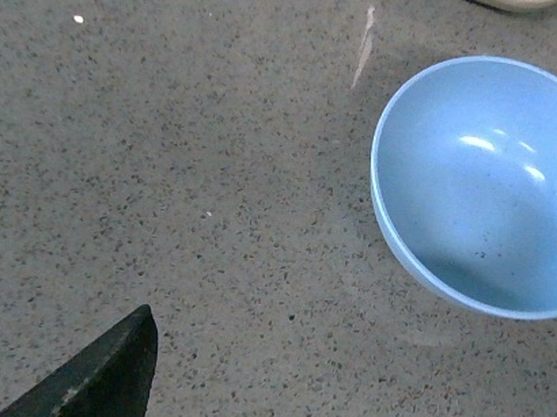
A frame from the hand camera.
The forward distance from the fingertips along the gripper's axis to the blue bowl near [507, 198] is 193mm.
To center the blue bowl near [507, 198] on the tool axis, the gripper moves 94mm right and 77mm down.
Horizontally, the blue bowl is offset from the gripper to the right.
